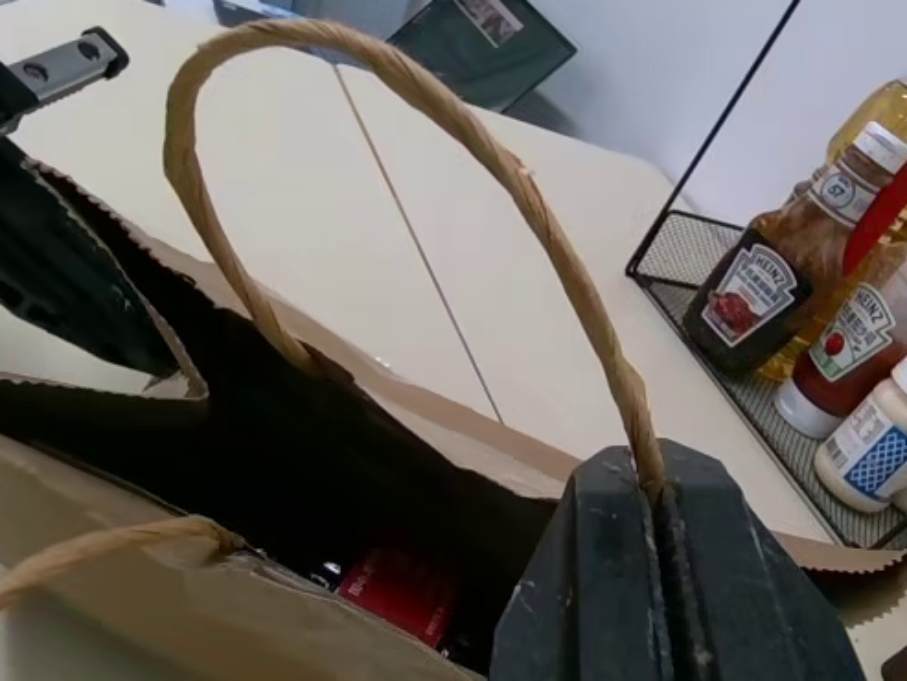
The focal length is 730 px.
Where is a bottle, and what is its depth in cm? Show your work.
Location: (782, 271)
Edges: (709, 360), (893, 135)
Span in the image = √((893 - 709)² + (360 - 135)²) = 291 px
Physical span ≈ 18.7 cm
Distance = focal length · physical span / span in the image = 730 · 18.7 / 291 = 46.9 cm
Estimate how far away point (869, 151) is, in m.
0.446
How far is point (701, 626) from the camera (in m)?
0.062
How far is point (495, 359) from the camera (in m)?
0.415
